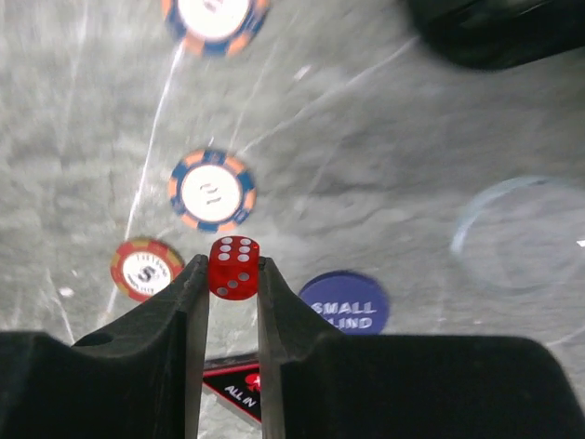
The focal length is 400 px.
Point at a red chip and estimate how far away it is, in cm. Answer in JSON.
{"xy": [146, 268], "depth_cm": 20.9}
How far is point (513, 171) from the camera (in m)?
0.169
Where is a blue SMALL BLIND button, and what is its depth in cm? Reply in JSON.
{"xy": [344, 302], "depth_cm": 20.3}
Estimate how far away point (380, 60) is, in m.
0.157
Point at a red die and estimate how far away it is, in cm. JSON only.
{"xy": [235, 272], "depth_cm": 12.5}
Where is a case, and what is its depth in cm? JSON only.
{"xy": [517, 24], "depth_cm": 12.6}
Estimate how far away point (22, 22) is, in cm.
16.6
